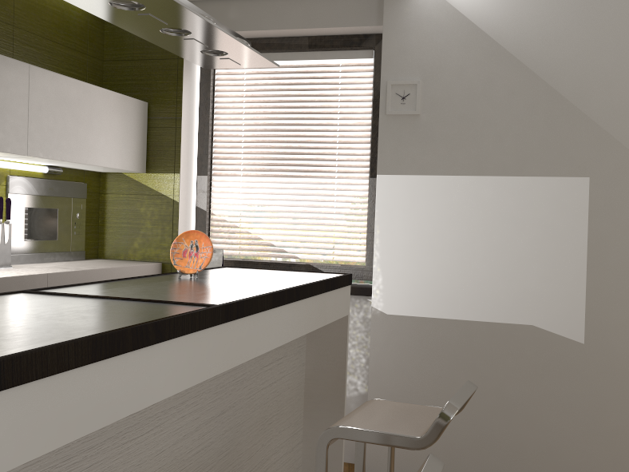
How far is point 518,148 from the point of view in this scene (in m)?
3.63

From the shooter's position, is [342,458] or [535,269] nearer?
[342,458]

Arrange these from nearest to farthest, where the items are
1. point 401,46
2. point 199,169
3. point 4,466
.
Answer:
point 4,466
point 401,46
point 199,169

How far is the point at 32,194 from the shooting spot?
389 centimetres

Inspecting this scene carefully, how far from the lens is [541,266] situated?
11.8ft

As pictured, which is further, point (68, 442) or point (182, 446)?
point (182, 446)

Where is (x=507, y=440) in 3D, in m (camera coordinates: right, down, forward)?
(1.01, 1.07, 3.66)

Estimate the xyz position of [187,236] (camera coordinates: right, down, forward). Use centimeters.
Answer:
(-51, 0, 290)

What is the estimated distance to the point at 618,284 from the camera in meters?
3.50

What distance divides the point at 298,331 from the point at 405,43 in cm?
189

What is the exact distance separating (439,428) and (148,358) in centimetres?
93

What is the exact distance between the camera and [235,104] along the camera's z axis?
1366cm

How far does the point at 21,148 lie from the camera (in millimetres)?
3338

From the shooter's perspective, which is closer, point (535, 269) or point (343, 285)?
point (343, 285)

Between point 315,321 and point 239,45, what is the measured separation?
1.10 metres

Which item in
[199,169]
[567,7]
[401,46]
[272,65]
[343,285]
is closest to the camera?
[272,65]

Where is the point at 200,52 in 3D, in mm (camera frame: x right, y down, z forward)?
(-422, -681, 2649)

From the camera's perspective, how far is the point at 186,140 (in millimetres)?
4399

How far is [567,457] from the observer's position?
357 cm

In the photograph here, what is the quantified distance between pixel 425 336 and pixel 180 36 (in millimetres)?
2110

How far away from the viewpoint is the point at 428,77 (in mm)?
3770

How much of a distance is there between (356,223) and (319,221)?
0.75ft

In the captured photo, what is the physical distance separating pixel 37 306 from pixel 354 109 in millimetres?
13726
